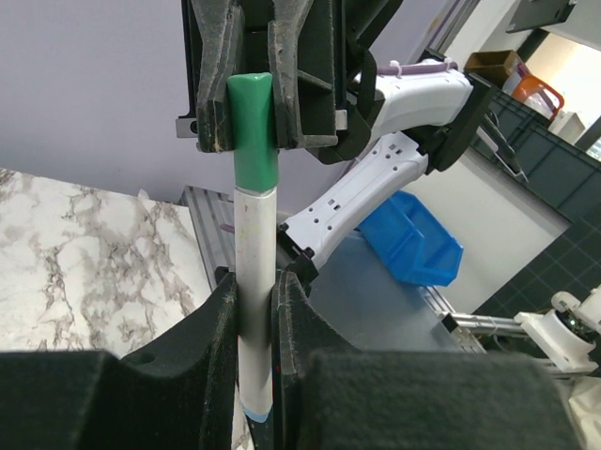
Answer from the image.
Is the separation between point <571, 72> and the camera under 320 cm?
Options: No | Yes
Yes
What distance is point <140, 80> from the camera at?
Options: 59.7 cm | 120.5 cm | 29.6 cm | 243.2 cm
59.7 cm
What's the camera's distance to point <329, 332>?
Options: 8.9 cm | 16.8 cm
8.9 cm
